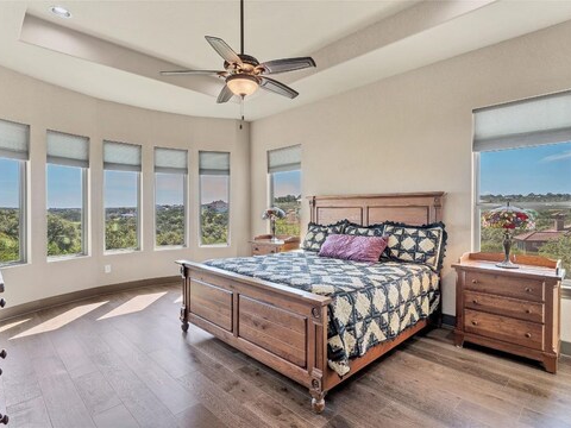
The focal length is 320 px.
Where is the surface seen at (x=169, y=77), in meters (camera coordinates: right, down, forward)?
(-1.48, -1.74, 4.14)

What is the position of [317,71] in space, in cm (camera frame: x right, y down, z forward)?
(38, -168, 381)

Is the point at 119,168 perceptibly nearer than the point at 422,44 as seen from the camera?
No

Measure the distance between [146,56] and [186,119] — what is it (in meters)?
1.61

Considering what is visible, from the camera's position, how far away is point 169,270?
5.43 metres

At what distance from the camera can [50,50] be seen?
3.24 metres

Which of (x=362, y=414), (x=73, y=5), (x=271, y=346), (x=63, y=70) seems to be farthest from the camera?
(x=63, y=70)

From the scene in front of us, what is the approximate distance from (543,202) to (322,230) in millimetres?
2352

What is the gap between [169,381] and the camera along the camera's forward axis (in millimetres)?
2453

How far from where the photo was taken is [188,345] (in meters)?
3.07

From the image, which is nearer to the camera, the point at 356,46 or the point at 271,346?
the point at 271,346

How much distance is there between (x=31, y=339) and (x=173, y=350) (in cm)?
146

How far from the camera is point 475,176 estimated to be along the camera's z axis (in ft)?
11.1

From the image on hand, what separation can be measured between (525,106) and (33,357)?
5003 millimetres

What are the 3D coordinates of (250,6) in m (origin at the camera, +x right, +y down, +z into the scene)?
(-0.32, -1.89, 2.95)

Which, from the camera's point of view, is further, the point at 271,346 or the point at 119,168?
the point at 119,168

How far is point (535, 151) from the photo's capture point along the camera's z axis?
3.06m

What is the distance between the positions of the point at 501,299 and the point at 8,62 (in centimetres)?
546

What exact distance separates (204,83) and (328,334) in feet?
12.3

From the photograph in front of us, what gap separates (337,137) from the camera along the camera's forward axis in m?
4.56

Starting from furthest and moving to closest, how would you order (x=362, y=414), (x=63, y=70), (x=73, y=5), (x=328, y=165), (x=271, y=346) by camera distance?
(x=328, y=165), (x=63, y=70), (x=73, y=5), (x=271, y=346), (x=362, y=414)

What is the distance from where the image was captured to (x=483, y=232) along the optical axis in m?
3.35

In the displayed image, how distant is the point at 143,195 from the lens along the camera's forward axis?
515 centimetres
